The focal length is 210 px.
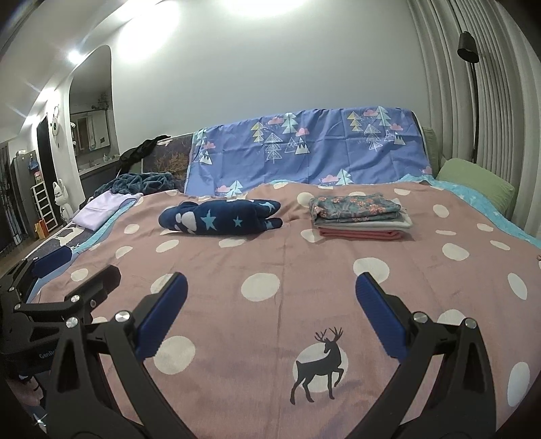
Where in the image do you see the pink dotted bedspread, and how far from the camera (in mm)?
(270, 263), 400 mm

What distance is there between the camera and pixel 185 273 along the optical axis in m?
0.404

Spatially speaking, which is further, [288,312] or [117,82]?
[117,82]

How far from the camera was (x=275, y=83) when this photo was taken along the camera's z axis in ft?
3.859

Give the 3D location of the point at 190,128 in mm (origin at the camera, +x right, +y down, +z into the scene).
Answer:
(-601, -639, 1368)

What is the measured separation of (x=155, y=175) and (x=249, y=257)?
1.103 metres

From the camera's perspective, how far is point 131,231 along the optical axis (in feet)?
2.236

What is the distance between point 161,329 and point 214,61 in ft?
5.406

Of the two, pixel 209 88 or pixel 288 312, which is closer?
pixel 288 312

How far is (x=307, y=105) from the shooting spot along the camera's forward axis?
1.191 meters

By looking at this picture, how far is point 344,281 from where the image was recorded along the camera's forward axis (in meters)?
0.314

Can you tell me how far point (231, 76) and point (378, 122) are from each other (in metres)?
1.029

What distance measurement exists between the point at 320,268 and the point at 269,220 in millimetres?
259

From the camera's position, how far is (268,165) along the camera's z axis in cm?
115.9

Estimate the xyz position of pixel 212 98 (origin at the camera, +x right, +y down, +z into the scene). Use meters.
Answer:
(-0.419, -0.829, 1.270)

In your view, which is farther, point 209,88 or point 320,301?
point 209,88

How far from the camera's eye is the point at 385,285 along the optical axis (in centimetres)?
28.3

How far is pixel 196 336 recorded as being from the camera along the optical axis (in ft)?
0.820
